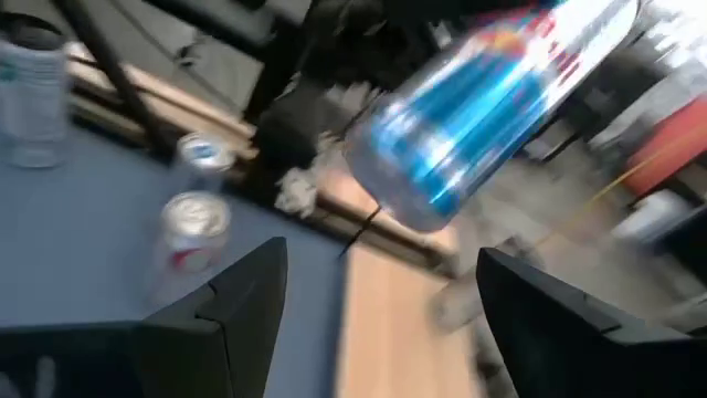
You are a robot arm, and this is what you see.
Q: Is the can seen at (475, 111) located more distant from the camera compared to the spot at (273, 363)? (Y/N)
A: N
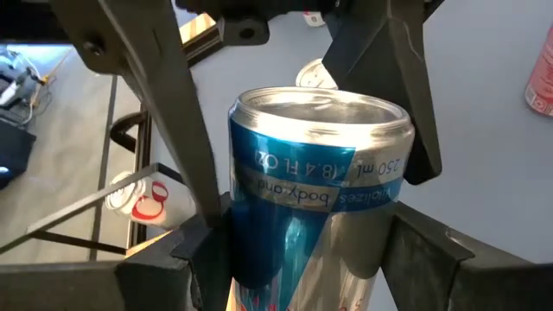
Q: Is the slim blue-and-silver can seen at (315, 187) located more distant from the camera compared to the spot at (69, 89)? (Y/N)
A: N
